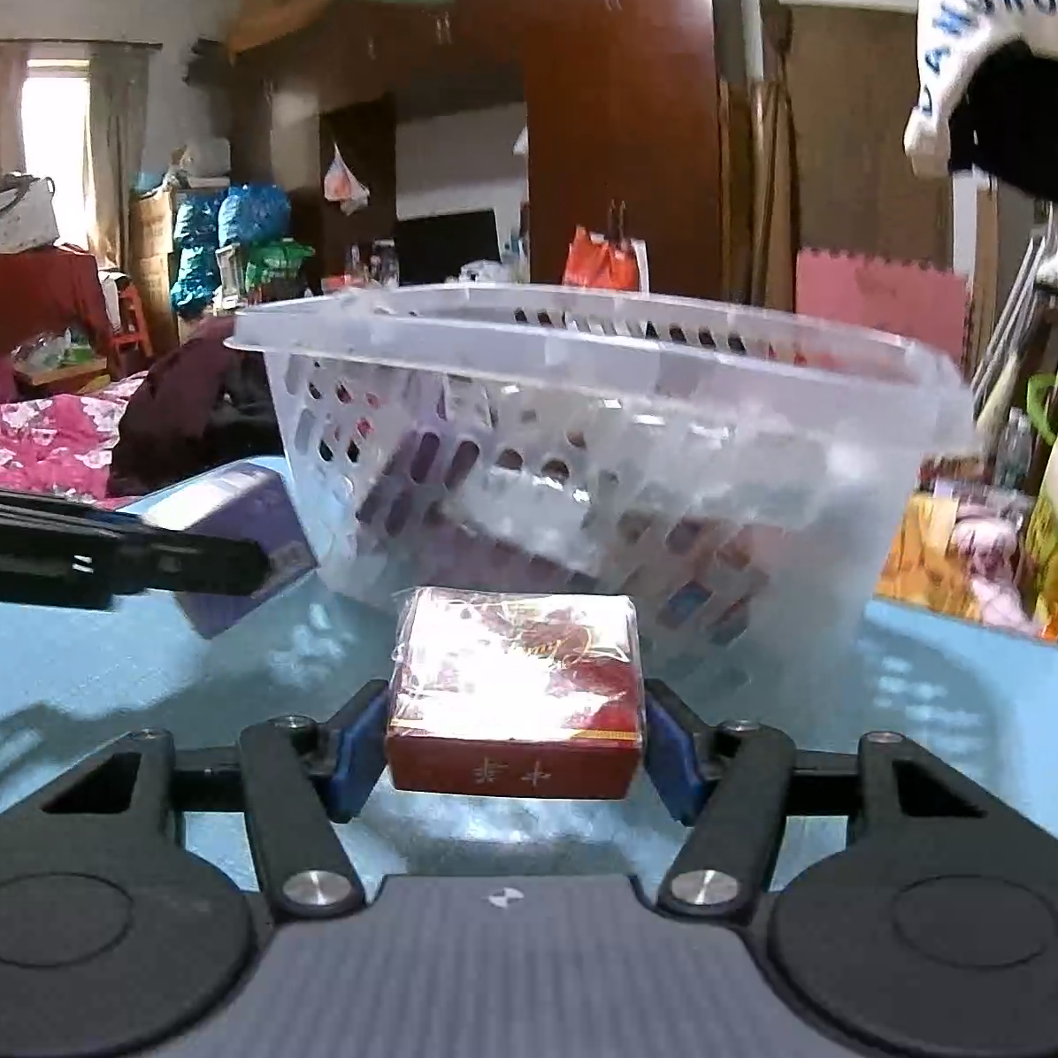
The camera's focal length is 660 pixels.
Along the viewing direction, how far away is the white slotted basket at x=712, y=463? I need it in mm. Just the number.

169

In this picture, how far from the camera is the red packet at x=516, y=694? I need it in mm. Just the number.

122

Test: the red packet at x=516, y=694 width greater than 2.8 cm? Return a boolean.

true

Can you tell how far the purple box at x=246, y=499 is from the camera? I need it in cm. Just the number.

20.5

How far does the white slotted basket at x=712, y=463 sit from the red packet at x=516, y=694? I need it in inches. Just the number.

3.4

